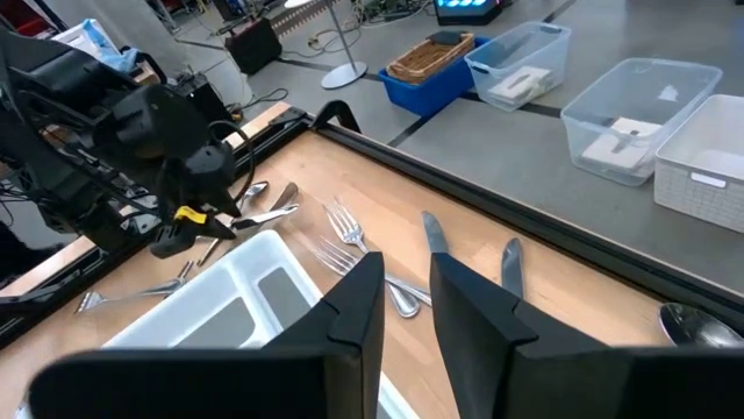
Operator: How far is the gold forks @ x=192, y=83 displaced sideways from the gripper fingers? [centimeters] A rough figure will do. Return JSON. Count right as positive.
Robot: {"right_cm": null}
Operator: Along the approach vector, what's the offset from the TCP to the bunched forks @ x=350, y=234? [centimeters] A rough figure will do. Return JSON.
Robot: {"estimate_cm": 32}
